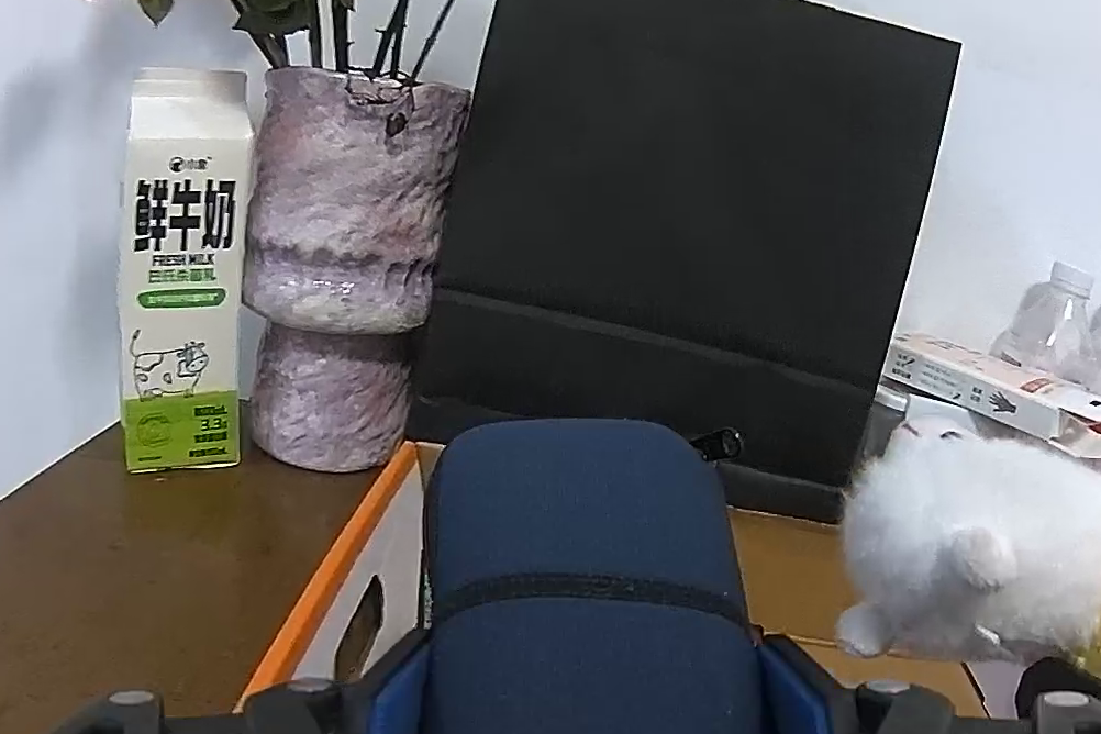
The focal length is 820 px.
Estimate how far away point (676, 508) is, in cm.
16.1
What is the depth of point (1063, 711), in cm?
8.8
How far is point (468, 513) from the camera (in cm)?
15.9
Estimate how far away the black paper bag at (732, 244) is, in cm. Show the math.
Real size ≈ 25.2 cm
Opposite edges: (452, 185), (904, 281)
Apparent size = √((904 − 452)² + (281 − 185)²) = 462 px
Depth = focal length × real size / apparent size = 820 × 25.2 / 462 = 44.7 cm
